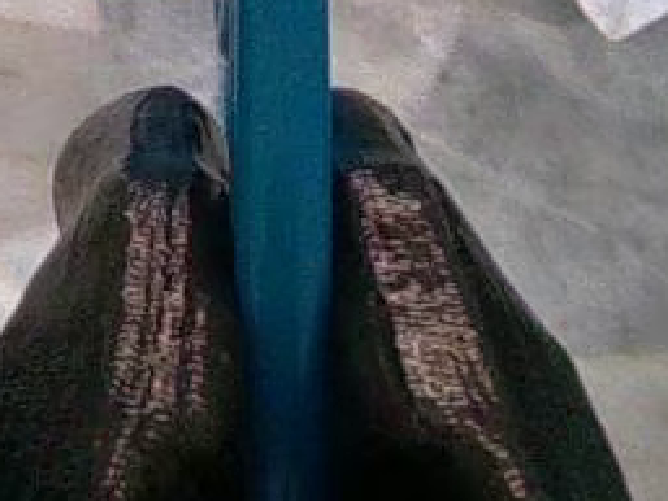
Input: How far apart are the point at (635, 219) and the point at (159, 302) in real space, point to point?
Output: Around 86.6cm.
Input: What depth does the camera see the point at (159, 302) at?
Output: Around 6.4cm.
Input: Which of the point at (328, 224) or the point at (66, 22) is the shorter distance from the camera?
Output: The point at (328, 224).
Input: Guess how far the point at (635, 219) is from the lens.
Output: Around 89.2cm.
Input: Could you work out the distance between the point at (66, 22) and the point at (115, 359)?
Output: Around 82.8cm.
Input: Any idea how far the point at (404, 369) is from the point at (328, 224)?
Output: Around 1.2cm.
